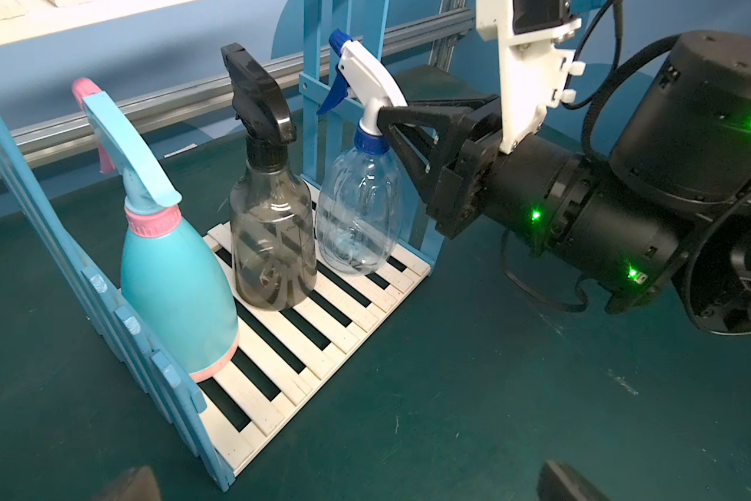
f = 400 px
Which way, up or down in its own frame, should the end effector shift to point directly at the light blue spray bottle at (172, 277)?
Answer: Down.
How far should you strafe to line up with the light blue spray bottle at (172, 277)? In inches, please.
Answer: 4.3 inches left.
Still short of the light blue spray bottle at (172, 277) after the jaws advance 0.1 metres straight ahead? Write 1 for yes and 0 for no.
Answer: 1
